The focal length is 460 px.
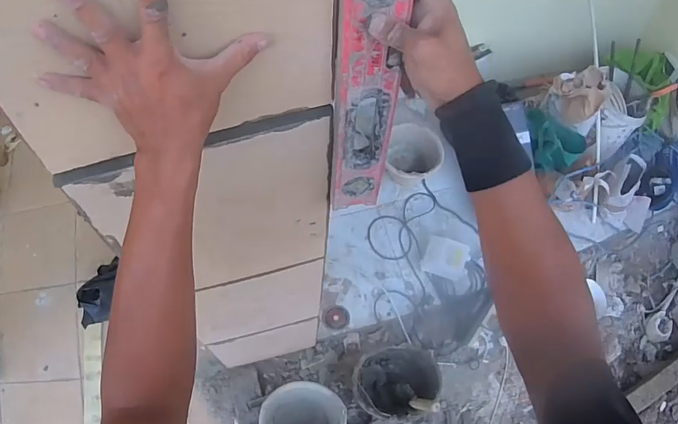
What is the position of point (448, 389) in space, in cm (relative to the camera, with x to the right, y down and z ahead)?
(42.4, 66.1, 158.2)

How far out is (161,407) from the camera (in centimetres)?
34.9

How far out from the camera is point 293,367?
61.09 inches

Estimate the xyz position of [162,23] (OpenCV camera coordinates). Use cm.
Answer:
(-12.7, -13.8, 29.4)

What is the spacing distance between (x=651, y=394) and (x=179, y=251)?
193.0cm

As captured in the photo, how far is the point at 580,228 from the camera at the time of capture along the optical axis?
182.2 centimetres

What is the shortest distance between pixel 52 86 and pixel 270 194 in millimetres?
336

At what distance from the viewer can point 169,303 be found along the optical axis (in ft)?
1.156

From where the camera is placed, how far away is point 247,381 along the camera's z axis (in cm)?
146.4

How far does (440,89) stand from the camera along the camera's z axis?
1.225ft

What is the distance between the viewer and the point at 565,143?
1.741 m

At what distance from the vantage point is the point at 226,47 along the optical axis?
355 mm

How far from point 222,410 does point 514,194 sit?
138.6 cm

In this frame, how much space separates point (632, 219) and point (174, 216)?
2100 millimetres

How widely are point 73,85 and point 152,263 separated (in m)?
0.164

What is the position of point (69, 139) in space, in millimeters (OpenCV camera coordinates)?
(-266, -69, 391)

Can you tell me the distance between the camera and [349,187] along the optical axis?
600 millimetres

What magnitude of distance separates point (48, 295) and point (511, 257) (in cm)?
176.3
